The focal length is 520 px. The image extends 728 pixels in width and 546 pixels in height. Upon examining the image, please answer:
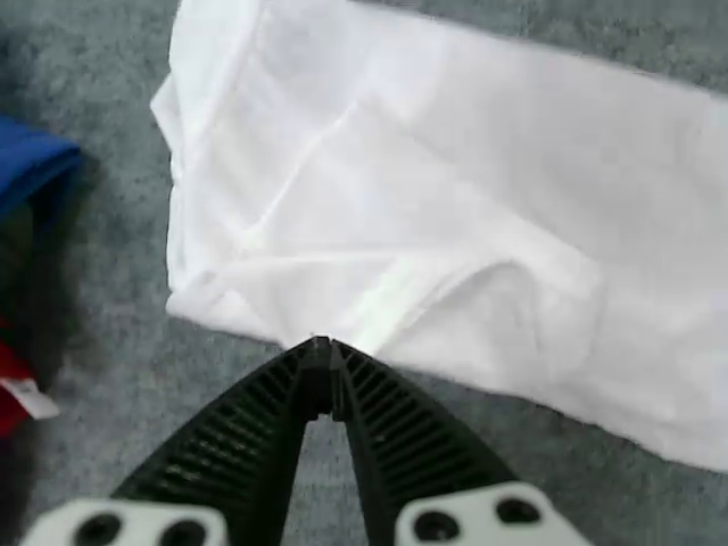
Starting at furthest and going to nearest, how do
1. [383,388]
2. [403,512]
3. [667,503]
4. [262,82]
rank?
1. [667,503]
2. [262,82]
3. [383,388]
4. [403,512]

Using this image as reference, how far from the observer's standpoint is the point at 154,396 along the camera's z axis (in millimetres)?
189

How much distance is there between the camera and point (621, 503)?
206 mm

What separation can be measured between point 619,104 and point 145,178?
0.181 metres

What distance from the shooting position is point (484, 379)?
0.198 meters

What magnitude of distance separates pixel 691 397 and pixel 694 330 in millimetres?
27

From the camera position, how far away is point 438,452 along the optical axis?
89 millimetres

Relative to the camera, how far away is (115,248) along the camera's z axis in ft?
0.609

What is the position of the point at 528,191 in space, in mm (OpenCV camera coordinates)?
(67, -29, 198)

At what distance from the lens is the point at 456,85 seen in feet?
0.639

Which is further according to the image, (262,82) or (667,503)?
(667,503)

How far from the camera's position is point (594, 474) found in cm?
20.4

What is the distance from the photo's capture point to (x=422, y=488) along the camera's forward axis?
0.266 feet

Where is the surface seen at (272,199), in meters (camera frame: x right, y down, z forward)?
(-0.029, -0.025, 0.187)

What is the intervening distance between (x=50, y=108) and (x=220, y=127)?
2.38 inches

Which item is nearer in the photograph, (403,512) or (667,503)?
(403,512)

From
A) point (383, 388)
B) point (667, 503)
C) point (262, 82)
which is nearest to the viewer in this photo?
point (383, 388)

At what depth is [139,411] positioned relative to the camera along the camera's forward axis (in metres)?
0.188

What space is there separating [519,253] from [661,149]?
71 mm

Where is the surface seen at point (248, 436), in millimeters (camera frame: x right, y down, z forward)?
(-19, 30, 93)

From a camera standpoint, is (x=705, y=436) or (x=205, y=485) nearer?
(x=205, y=485)

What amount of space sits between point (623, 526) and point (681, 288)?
9.7 cm

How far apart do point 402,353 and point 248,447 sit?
0.104 metres
